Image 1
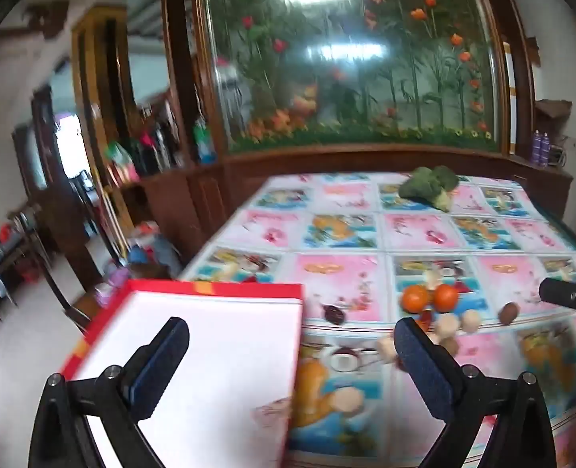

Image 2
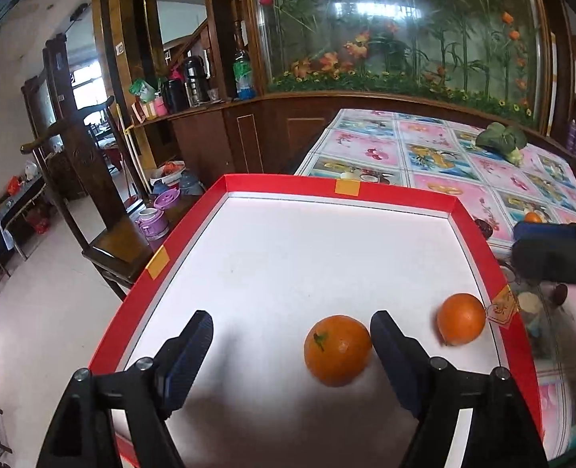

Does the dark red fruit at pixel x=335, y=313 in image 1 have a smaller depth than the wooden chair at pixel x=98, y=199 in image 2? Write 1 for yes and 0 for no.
1
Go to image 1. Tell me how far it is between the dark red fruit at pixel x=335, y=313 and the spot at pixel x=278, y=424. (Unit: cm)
13
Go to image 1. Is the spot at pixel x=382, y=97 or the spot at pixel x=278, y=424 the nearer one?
spot at pixel x=278, y=424
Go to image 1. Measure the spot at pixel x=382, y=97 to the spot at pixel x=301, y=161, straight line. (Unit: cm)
60
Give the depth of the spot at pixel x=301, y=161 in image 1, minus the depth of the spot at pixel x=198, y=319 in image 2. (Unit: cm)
123
